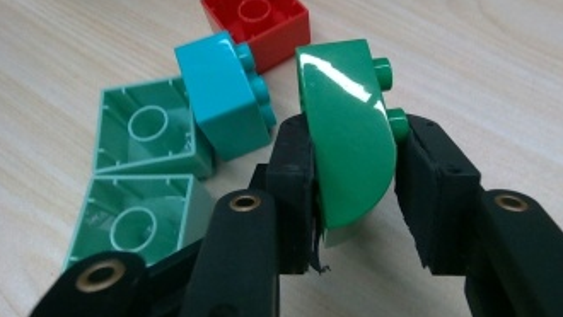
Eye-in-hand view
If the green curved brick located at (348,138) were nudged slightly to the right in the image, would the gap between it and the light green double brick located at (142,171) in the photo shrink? no
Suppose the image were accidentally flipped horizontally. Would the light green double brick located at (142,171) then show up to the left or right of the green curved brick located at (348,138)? right
